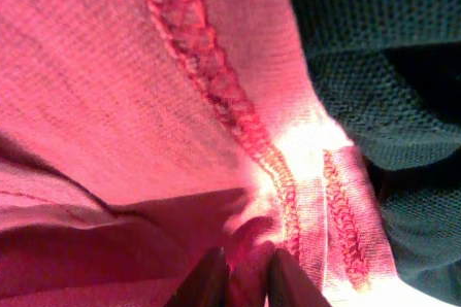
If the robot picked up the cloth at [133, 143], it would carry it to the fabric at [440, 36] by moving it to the right in the frame.
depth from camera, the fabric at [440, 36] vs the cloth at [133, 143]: closer
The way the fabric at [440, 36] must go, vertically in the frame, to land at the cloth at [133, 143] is down.
